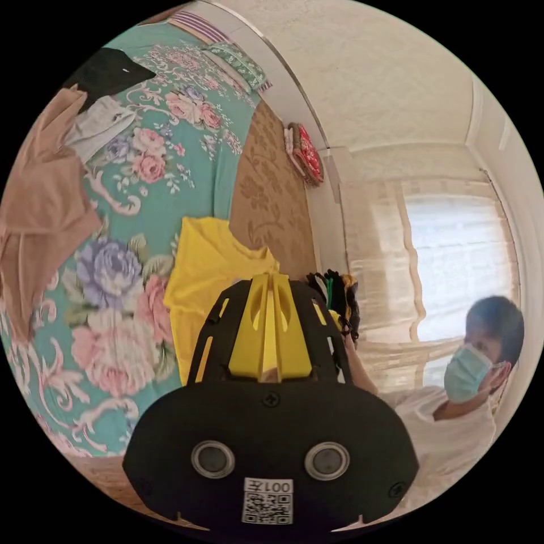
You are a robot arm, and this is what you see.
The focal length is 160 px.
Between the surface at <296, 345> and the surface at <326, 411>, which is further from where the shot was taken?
The surface at <296, 345>.

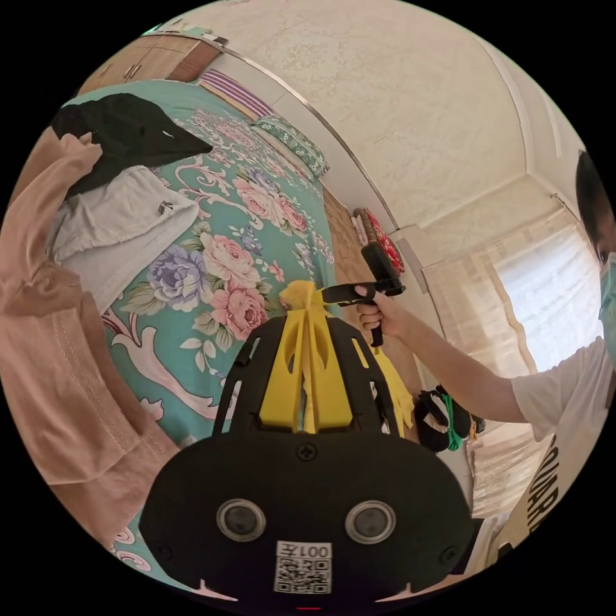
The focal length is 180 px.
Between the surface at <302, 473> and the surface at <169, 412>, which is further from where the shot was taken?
The surface at <169, 412>.

